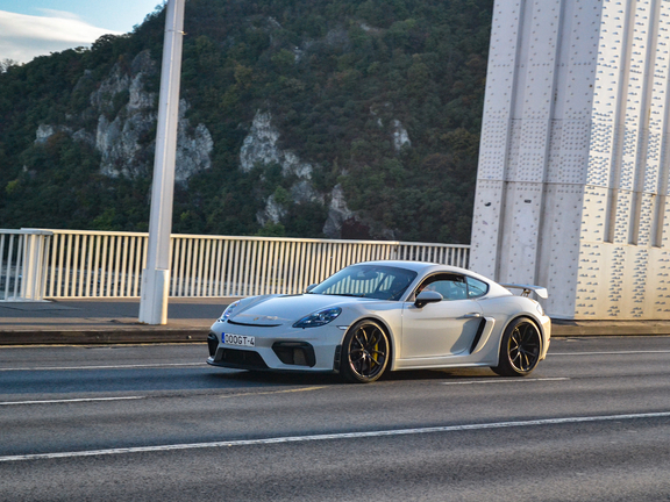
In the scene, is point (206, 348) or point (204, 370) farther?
point (206, 348)

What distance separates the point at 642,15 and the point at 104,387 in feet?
52.8

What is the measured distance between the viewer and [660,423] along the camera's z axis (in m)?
8.68

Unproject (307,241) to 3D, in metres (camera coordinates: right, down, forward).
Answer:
(-0.64, -0.23, 21.17)

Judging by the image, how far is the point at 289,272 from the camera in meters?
21.3

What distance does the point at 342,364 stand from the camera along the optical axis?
390 inches

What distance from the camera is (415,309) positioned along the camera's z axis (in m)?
10.6

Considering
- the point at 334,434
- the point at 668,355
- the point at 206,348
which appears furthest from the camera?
the point at 668,355

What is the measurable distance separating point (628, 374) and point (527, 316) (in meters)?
2.13

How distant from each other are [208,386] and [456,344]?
3.12 metres

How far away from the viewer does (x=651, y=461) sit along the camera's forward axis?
684cm

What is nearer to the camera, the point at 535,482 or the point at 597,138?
the point at 535,482

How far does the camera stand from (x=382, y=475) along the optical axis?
5925 mm

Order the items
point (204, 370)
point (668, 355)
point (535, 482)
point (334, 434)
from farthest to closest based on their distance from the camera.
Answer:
1. point (668, 355)
2. point (204, 370)
3. point (334, 434)
4. point (535, 482)

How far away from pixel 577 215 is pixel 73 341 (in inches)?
461

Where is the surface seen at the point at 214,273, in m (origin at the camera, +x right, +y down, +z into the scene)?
(-2.67, 0.50, 20.21)

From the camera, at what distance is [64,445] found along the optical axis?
6.39m

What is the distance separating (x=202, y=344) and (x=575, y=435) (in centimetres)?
763

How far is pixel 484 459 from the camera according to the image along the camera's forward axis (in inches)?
261

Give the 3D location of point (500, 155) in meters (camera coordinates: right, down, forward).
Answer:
(3.81, -2.21, 21.00)

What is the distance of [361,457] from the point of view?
6471 millimetres

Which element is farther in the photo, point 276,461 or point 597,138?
point 597,138

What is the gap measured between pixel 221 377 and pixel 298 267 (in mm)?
11047
